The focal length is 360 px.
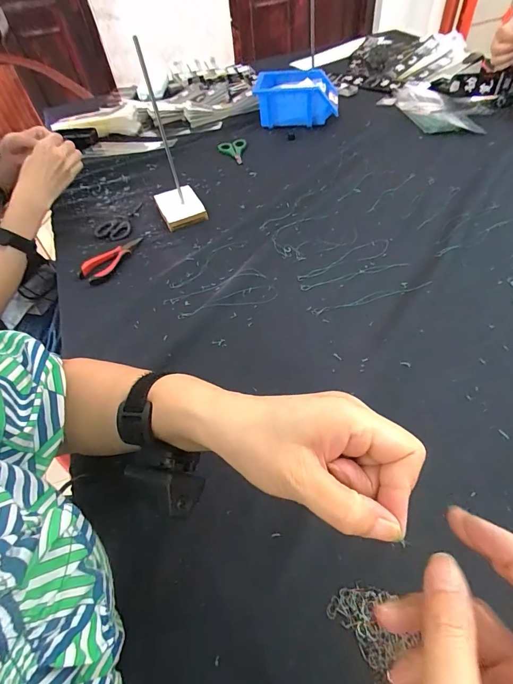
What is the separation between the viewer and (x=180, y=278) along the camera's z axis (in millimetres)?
531

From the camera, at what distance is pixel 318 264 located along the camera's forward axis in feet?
1.759

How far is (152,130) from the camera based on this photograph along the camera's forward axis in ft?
2.841

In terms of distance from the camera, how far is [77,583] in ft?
0.663

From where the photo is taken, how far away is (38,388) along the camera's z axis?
27.2cm

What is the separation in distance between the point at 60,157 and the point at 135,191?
150 mm

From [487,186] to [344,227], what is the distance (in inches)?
10.24

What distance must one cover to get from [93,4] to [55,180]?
1.906 metres

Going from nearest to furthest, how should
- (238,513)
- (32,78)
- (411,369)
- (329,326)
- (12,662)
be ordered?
(12,662) < (238,513) < (411,369) < (329,326) < (32,78)

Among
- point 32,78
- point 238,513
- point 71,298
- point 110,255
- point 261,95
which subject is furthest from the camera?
point 32,78

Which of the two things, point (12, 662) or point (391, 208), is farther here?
point (391, 208)

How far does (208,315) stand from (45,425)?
246 mm

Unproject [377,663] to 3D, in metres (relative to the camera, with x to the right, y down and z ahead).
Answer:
(0.087, 0.232, 0.262)

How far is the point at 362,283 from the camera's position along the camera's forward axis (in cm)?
50.1

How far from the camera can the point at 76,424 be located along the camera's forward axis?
33.4 cm

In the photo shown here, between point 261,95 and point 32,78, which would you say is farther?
point 32,78

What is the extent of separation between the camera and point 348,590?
29.1cm

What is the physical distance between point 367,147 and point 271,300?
454mm

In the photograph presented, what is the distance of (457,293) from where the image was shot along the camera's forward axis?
466 millimetres

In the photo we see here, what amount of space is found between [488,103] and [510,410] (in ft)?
2.597

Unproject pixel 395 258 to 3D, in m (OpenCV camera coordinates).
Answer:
(0.202, -0.121, 0.526)

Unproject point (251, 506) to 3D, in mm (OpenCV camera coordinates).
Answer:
(-4, 153, 337)

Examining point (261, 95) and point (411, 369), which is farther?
point (261, 95)
